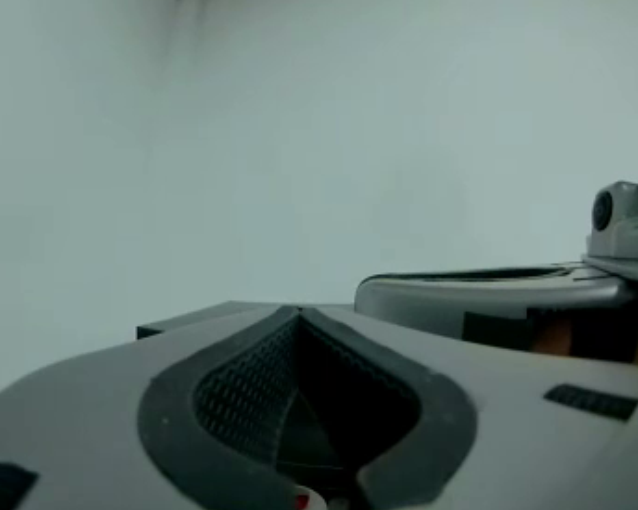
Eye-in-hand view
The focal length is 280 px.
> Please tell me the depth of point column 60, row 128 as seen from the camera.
Approx. 67.4 centimetres.
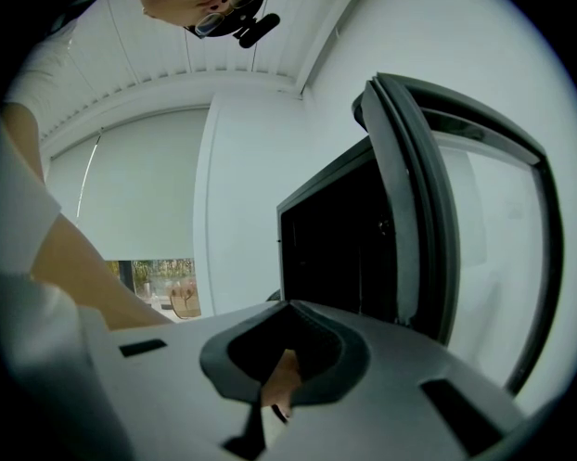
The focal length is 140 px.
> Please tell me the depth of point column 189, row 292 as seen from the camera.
Approx. 92.1 centimetres.
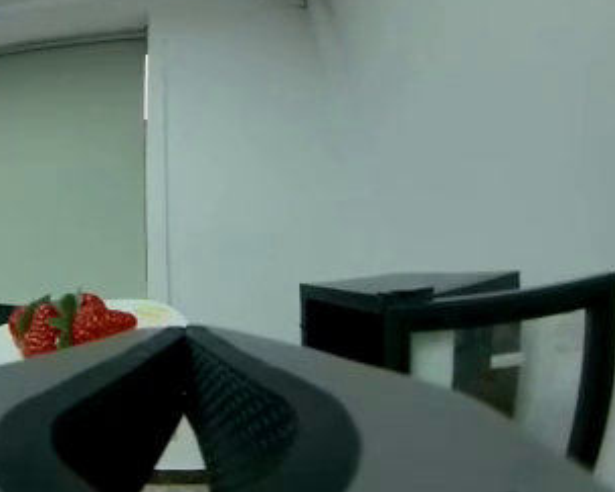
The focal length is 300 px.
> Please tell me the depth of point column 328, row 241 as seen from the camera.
Approx. 158.8 centimetres.
